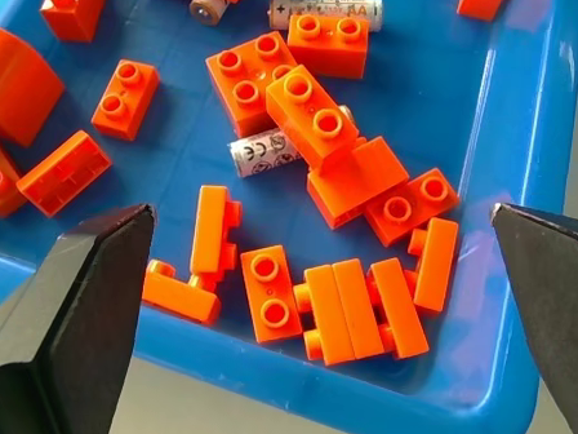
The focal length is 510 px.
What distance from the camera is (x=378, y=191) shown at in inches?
6.50

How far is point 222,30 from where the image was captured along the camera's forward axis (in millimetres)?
206

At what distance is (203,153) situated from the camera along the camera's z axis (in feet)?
0.612

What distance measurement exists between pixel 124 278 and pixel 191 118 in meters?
0.118

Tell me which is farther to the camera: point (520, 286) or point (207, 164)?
point (207, 164)

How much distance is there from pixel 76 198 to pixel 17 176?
21 millimetres

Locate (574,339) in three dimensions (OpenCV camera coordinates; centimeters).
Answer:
(4.2, 1.8, 7.5)

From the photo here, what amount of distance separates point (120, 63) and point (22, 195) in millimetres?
58

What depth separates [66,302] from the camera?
0.065 meters

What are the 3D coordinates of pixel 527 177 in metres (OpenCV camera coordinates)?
(0.059, -0.010, 0.126)

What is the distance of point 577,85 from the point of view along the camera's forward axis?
0.136 metres

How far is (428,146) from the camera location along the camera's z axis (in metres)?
0.187

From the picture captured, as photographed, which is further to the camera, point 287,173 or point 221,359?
point 287,173

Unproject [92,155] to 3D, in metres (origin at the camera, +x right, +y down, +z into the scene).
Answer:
(-0.068, -0.021, 0.175)

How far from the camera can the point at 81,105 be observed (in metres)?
0.192

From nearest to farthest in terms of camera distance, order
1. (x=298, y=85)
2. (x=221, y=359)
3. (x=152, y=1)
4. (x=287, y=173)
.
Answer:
(x=221, y=359), (x=298, y=85), (x=287, y=173), (x=152, y=1)

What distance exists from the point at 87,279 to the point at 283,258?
0.316ft

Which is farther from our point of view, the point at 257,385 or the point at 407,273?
the point at 407,273

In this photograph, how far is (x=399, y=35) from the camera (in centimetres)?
20.3

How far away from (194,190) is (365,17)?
0.092 meters

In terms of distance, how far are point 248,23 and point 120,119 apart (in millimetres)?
68

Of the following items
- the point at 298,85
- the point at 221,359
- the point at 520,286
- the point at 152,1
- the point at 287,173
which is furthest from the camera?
the point at 152,1

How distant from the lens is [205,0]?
0.195 metres
